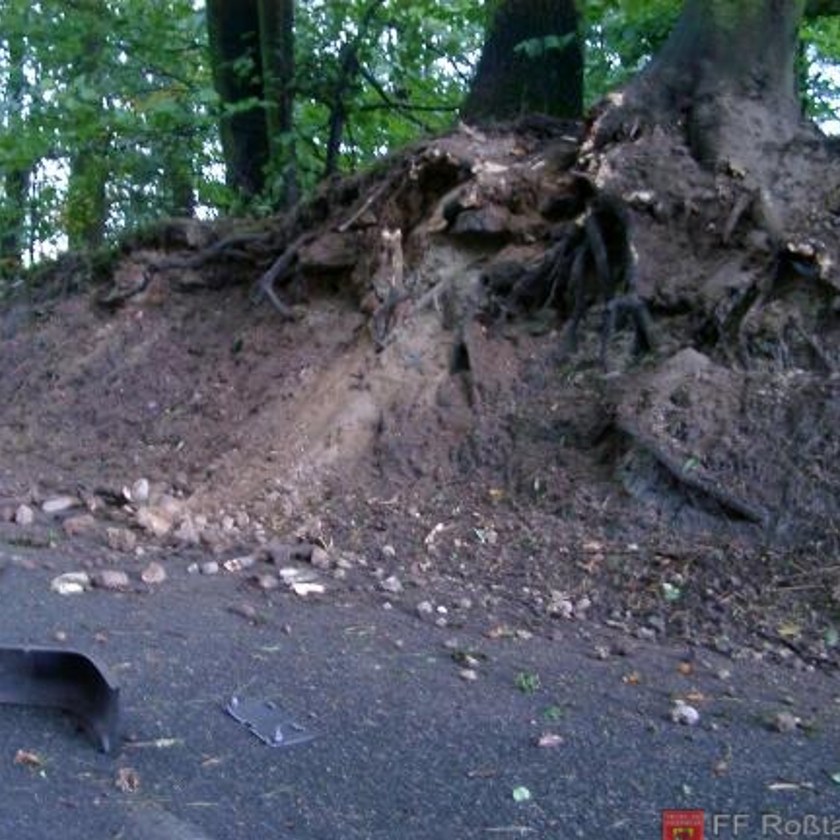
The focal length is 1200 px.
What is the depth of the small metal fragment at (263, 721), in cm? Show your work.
Endpoints: (233, 696), (296, 745)
Actual size ≈ 32.6 cm
Size in the image = √((296 − 233)² + (745 − 696)²) = 80 px
Depth = focal length × actual size ÷ size in the image = 1200 × 32.6 ÷ 80 = 489.0 cm
